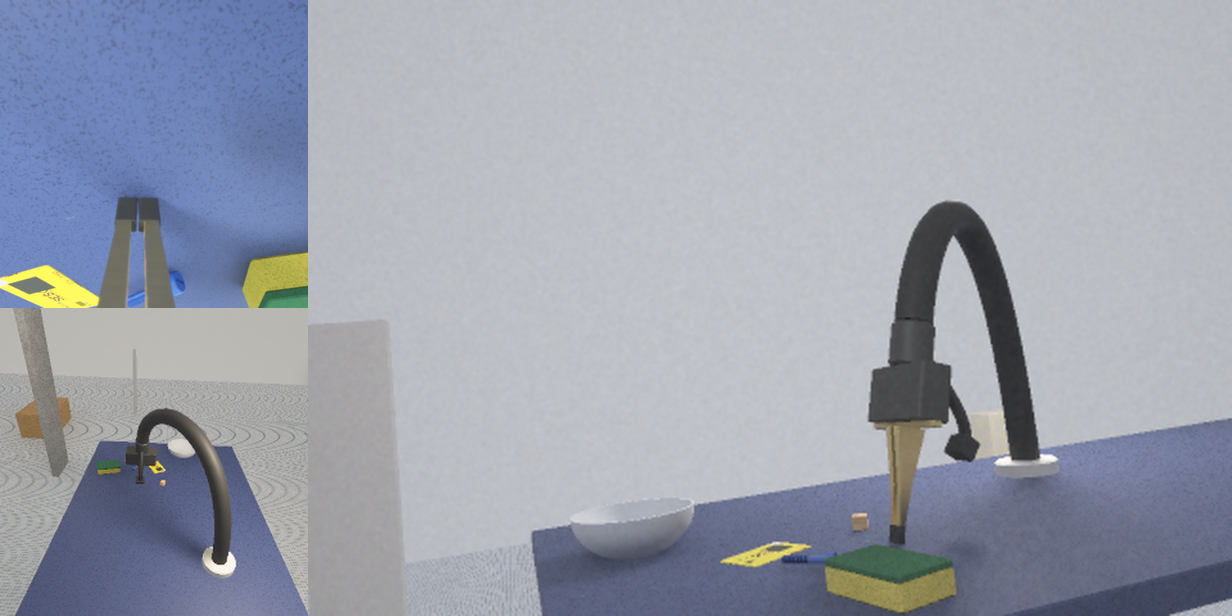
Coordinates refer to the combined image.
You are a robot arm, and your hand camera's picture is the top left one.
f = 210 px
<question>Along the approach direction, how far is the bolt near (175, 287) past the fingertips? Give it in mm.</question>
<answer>That'd be 12 millimeters.</answer>
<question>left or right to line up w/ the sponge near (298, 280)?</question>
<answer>Right for the sponge near (298, 280).</answer>
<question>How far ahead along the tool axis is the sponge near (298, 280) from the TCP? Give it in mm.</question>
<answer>That'd be 6 millimeters.</answer>
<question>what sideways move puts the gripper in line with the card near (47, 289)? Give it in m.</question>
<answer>Probably 0.075 meters to the left.</answer>
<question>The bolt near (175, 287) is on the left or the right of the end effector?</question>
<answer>Right, that's it.</answer>
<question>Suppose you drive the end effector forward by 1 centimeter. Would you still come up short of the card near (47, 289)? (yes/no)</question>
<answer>yes</answer>
